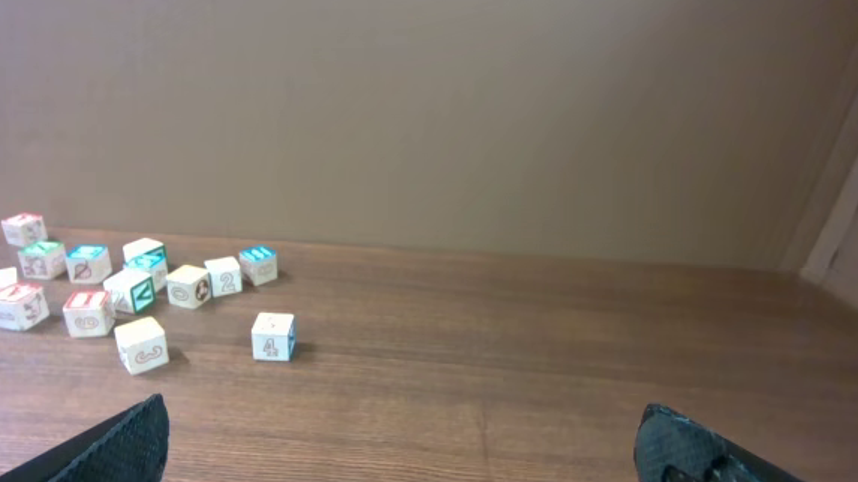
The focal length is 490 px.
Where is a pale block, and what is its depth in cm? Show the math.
Position in the image: (222, 267)
Edges: (220, 257), (228, 294)
Span in the image = √((228 - 220)² + (294 - 257)²) = 38 px
Physical span ≈ 3.9 cm
Distance from the camera = focal length × physical span / span in the image = 490 × 3.9 / 38 = 50.3 cm
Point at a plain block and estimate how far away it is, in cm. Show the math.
Position in the image: (189, 282)
Edges: (188, 265), (188, 307)
Span in the image = 307 - 265 = 42 px
Physical span ≈ 4.1 cm
Distance from the camera = focal length × physical span / span in the image = 490 × 4.1 / 42 = 47.8 cm
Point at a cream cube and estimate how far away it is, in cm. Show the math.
Position in the image: (140, 337)
Edges: (134, 322), (150, 369)
Span in the image = √((150 - 134)² + (369 - 322)²) = 50 px
Physical span ≈ 4.0 cm
Distance from the camera = focal length × physical span / span in the image = 490 × 4.0 / 50 = 39.2 cm
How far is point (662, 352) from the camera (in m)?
0.459
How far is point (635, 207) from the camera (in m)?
0.620
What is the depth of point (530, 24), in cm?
53.2
